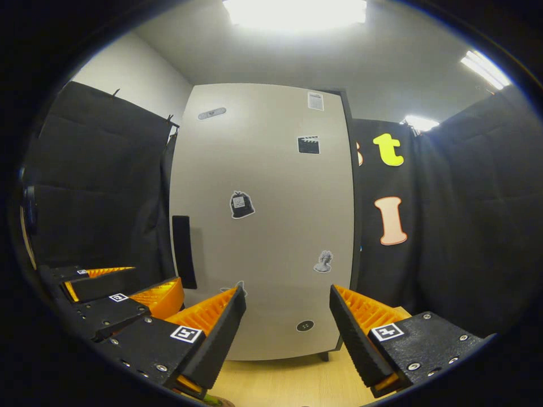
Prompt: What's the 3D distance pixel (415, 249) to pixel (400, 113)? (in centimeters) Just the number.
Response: 130.2

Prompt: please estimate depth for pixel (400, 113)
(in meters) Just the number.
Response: 1.098

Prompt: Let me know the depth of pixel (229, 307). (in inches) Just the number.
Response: 4.2

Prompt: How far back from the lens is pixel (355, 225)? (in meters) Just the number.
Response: 0.312

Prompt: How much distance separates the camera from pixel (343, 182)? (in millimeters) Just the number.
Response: 315

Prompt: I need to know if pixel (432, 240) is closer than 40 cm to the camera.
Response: No

